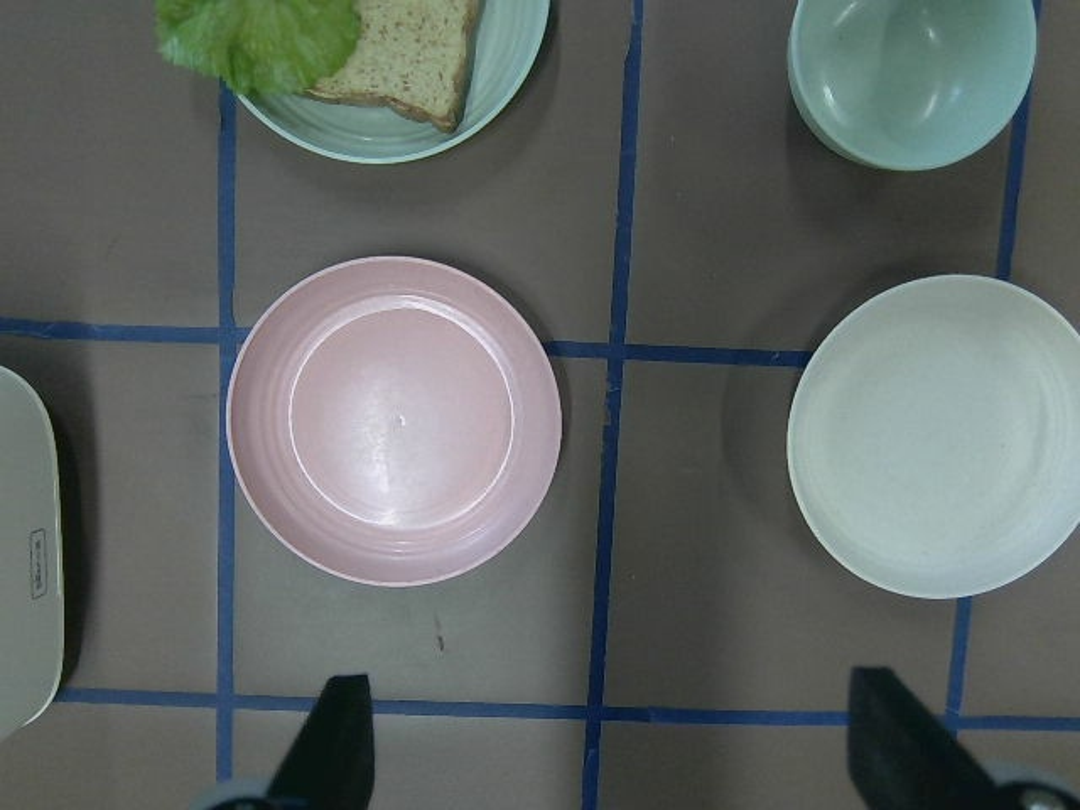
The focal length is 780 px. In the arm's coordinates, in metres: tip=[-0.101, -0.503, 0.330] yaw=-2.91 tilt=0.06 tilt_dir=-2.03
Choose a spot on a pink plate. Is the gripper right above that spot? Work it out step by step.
Pink plate: pixel (394, 419)
Where the gripper would land: (549, 465)
Gap right in the picture ≈ -0.098 m
Gap up in the picture ≈ 0.030 m
Picture right, in the arm's axes = (cos(yaw), sin(yaw)) = (cos(-2.91), sin(-2.91)) = (-0.973, -0.230)
Picture up, in the arm's axes = (-sin(yaw), cos(yaw)) = (0.230, -0.973)
Move = gap right × picture right + gap up × picture up = -0.098 × (-0.973, -0.230) + 0.030 × (0.230, -0.973) = (0.102, -0.007) m
Goal = tip + move = (-0.101, -0.503) + (0.102, -0.007) = (0.001, -0.510) m
Distance to move = √(0.102² + (-0.007)²) = 0.102 m
Lined up (within 0.02 m)? 0.102 ≥ 0.02, so no
